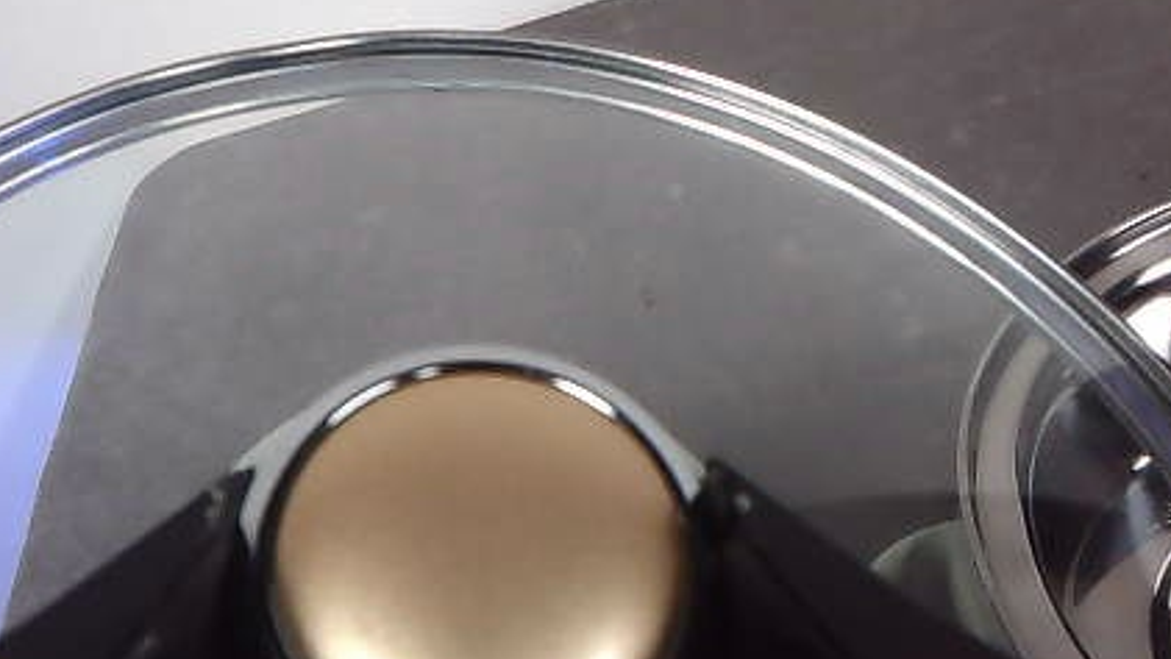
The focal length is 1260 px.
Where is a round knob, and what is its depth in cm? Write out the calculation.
Pixel: (477, 540)
Edge pixels: (271, 571), (688, 571)
Size in pixels = 688 - 271 = 417 px
Actual size ≈ 3.7 cm
Depth = focal length × actual size / size in pixels = 1260 × 3.7 / 417 = 11.2 cm
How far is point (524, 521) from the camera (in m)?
0.112
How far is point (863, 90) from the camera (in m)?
0.716
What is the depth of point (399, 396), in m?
0.119
